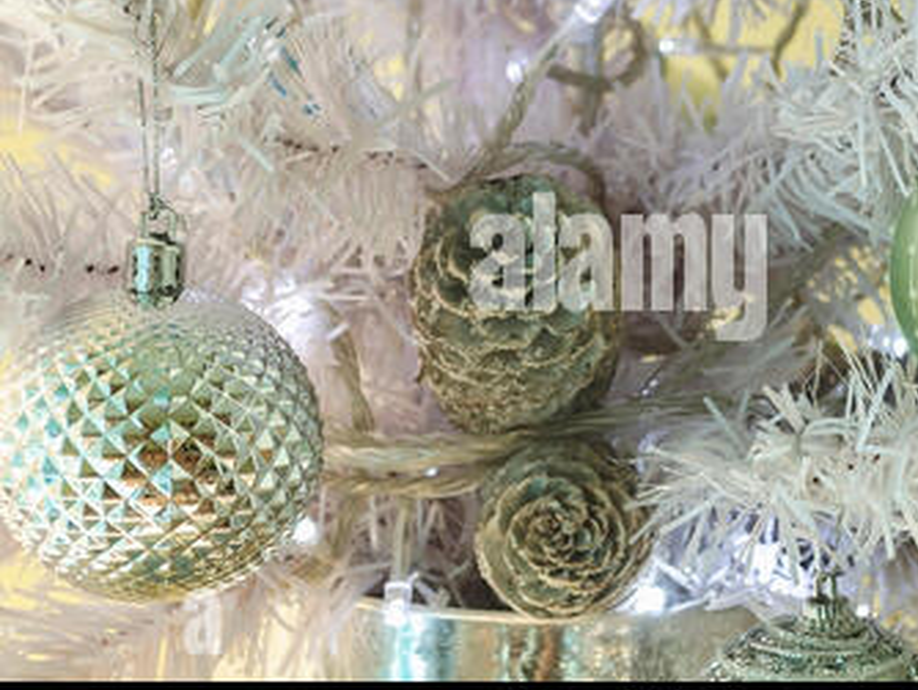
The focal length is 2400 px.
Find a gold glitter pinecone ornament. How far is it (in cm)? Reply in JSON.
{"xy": [509, 339], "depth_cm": 49.0}
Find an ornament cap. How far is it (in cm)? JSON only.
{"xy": [158, 257], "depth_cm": 44.2}
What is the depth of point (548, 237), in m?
0.488
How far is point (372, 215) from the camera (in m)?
0.492
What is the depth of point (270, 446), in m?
0.441
